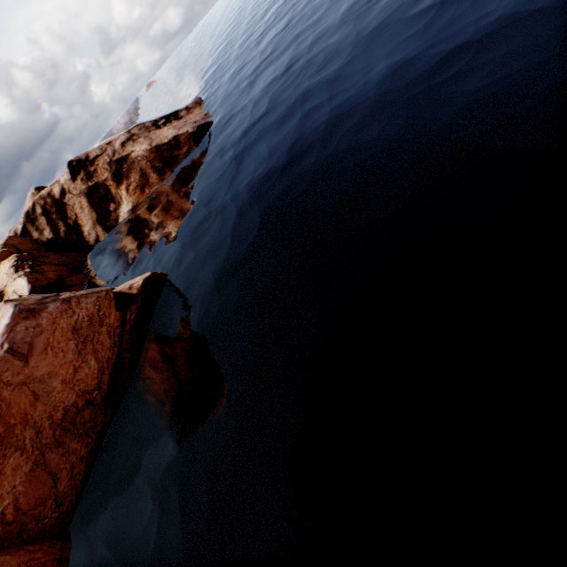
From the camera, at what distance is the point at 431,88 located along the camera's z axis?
15625mm

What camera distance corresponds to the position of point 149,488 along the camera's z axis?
519 inches

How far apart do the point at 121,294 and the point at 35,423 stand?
8243 mm

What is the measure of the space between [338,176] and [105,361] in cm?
1769

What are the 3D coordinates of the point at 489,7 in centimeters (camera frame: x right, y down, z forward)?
(1173, -1571, 1614)

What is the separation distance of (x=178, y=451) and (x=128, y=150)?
142ft

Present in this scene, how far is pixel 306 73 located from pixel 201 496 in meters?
35.1

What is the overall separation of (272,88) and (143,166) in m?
21.8

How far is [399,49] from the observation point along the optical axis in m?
19.9

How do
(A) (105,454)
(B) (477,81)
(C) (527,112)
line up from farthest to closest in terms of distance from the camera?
(A) (105,454) > (B) (477,81) > (C) (527,112)

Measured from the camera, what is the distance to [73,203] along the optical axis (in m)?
44.8

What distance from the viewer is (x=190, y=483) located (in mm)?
11930

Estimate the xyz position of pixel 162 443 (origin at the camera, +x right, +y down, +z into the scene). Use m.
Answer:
(-6.05, 7.99, 14.17)

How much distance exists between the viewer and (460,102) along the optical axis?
13734 millimetres

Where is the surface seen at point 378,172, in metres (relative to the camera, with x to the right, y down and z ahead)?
(4.95, -5.78, 14.73)

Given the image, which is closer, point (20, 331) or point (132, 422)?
point (20, 331)

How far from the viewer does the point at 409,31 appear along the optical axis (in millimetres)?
20312

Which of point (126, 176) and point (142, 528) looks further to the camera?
point (126, 176)

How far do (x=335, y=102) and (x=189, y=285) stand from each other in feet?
58.3

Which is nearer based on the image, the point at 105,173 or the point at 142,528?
the point at 142,528

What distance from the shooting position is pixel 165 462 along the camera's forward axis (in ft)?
44.0

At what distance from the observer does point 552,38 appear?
12344mm

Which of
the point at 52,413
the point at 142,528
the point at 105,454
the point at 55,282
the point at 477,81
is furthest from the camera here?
the point at 55,282
